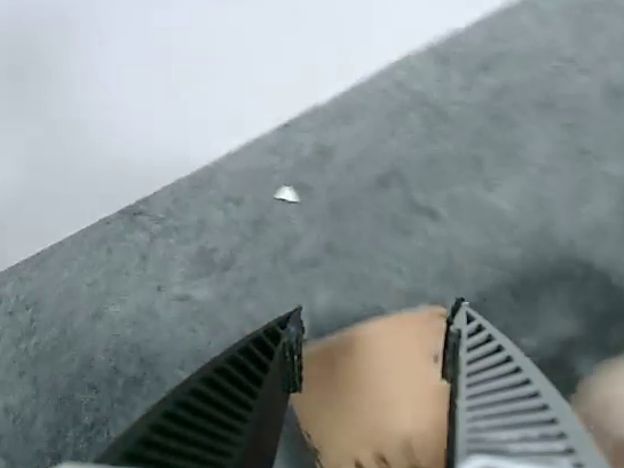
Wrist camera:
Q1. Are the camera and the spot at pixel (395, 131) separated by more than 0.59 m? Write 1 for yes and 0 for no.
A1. 0

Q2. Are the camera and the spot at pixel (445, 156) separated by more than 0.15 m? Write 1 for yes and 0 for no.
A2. 1

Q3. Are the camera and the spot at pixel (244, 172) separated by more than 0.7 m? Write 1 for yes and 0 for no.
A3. 0

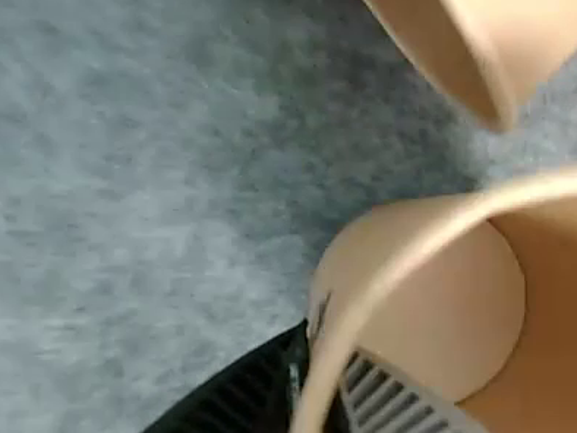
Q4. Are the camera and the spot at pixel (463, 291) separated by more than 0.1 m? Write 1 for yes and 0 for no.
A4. 1

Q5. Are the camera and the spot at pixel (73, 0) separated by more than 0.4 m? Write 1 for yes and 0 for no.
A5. 0

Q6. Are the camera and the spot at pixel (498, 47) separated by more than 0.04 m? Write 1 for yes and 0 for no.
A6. 1

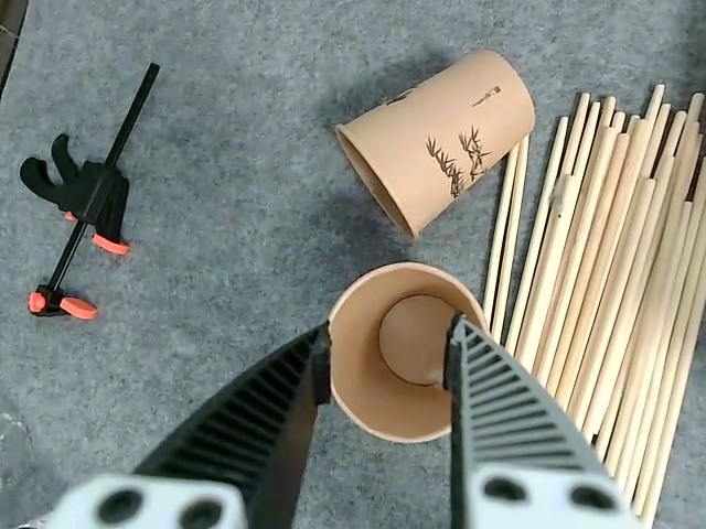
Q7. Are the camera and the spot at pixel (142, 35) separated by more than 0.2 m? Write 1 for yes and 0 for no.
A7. 1

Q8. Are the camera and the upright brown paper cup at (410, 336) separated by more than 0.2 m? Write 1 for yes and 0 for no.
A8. 1

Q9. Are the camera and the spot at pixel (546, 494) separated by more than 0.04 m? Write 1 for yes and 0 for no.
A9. 1

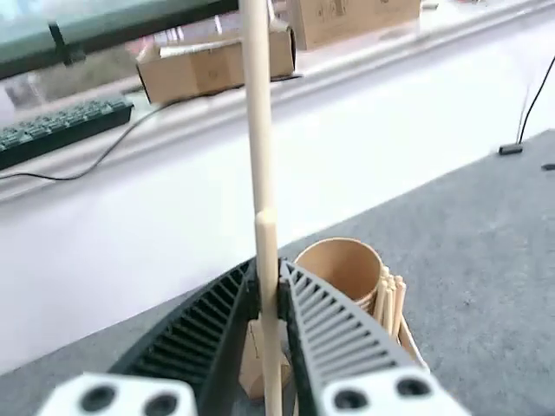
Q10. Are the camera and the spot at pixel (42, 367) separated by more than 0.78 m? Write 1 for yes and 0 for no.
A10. 0

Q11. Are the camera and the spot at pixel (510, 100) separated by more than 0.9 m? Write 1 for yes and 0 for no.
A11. 0

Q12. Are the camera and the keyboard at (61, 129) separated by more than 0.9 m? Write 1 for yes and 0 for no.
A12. 0

